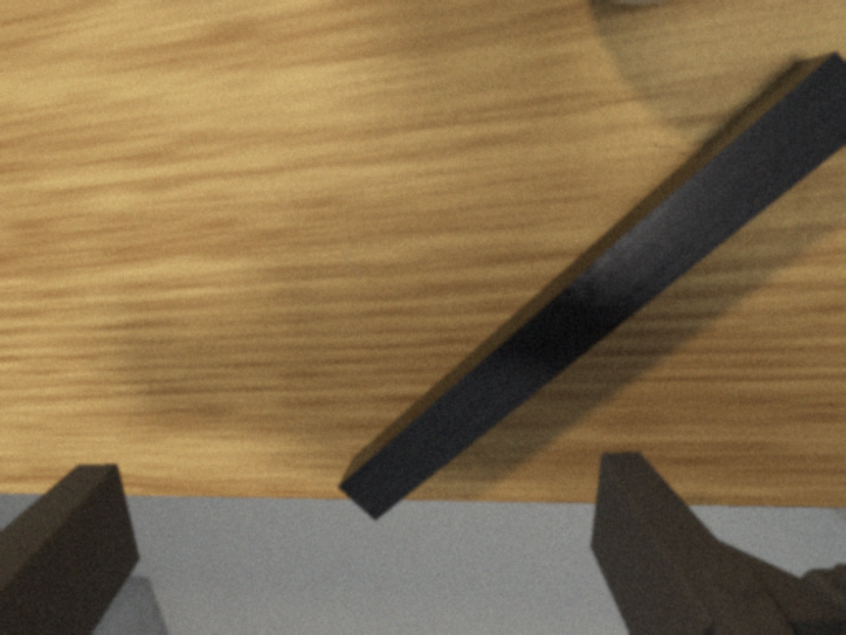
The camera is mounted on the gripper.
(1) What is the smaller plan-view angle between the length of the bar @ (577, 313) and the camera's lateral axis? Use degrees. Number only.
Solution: 47
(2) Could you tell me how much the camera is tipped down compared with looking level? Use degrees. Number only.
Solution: 68
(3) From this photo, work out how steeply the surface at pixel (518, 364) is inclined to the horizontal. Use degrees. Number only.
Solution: 0
